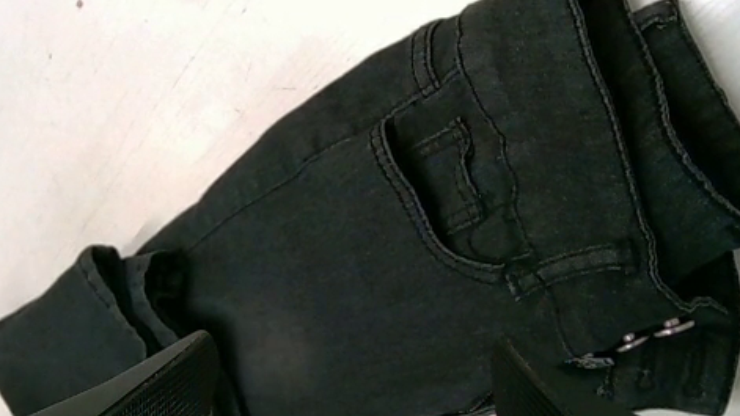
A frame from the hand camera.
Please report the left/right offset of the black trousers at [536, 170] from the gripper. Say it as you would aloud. Right seven centimetres.
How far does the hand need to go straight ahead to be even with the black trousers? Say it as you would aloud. Eleven centimetres.
